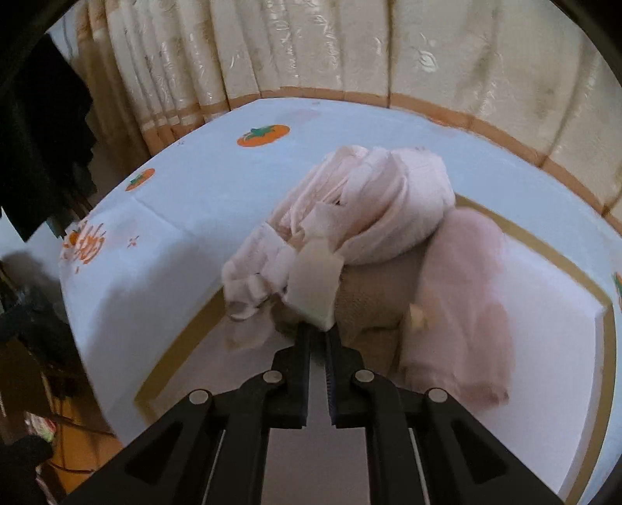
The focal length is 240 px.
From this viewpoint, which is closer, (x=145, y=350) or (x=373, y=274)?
(x=373, y=274)

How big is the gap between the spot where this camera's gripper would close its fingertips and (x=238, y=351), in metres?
0.051

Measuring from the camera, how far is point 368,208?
11.0cm

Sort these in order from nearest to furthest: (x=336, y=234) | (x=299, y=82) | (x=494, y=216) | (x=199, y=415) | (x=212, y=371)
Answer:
(x=199, y=415)
(x=336, y=234)
(x=212, y=371)
(x=494, y=216)
(x=299, y=82)

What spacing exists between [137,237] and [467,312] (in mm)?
309

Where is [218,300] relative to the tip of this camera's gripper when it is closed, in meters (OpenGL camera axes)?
(-0.063, 0.015, -0.018)

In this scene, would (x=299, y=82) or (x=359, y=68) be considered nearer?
(x=359, y=68)

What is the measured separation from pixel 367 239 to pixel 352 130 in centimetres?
28.0

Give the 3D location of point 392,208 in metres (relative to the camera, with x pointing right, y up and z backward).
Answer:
(0.039, 0.029, -0.111)

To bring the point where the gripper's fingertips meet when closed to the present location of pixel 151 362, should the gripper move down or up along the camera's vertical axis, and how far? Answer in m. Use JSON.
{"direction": "down", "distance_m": 0.032}

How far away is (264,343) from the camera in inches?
5.43

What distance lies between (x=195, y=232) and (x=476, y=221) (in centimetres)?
23.8

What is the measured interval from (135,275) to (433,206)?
9.97 inches

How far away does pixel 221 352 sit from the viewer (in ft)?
0.452

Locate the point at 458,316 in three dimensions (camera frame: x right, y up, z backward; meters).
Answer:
(0.075, -0.025, -0.106)

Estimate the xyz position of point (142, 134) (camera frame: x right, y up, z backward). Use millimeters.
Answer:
(-879, 686, -848)

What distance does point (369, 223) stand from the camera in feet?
0.366

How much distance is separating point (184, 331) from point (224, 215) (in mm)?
122

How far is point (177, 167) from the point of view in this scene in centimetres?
30.5

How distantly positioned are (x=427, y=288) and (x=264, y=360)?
0.333ft

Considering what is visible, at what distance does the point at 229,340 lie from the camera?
0.465 ft

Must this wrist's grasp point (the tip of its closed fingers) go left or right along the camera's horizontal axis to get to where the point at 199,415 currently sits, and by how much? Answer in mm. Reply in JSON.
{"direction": "left", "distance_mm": 34}

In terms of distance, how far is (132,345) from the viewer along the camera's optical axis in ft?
0.466

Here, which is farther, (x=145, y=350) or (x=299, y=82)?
(x=299, y=82)

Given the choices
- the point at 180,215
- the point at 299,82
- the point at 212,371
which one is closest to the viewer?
the point at 212,371

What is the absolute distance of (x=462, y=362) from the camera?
9.4cm

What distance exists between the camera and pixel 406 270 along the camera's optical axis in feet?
0.402
